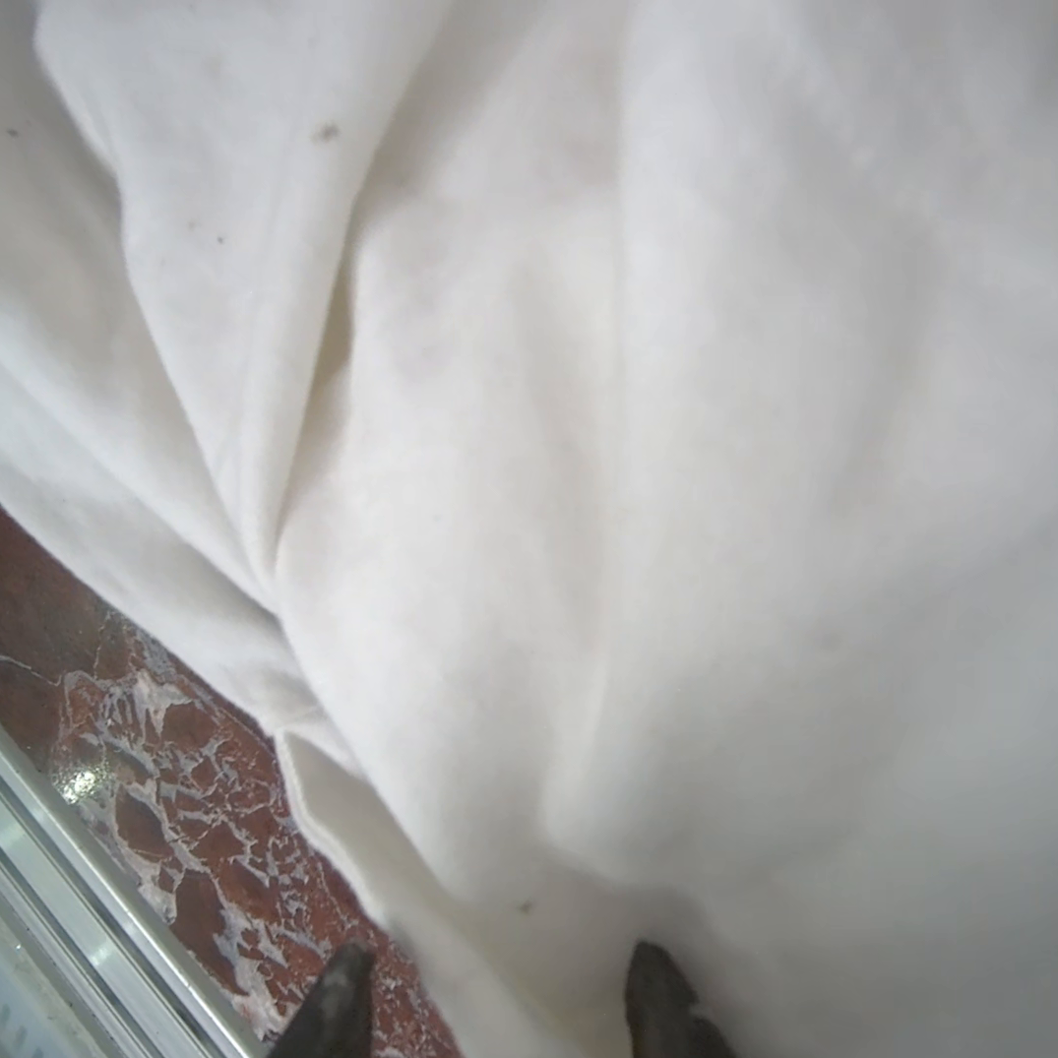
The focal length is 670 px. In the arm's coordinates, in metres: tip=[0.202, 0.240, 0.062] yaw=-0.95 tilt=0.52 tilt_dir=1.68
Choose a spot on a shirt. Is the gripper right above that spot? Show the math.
Shirt: pixel (800, 509)
Where the gripper would land: (484, 974)
Offset right in the image ~ 0.035 m
Offset up in the image ~ 0.063 m
Image right, in the arm's axes = (cos(yaw), sin(yaw)) = (cos(-0.95), sin(-0.95)) = (0.582, -0.813)
Image up, in the arm's axes = (-sin(yaw), cos(yaw)) = (0.813, 0.582)
Move = offset right * image right + offset up * image up = 0.035 * (0.582, -0.813) + 0.063 * (0.813, 0.582) = (0.072, 0.008) m
New position = tip + move = (0.202, 0.240) + (0.072, 0.008) = (0.274, 0.248) m
Length of the move = sqrt(0.072**2 + 0.008**2) = 0.072 m
Lined up (within 0.02 m)? 0.072 >= 0.02, so no
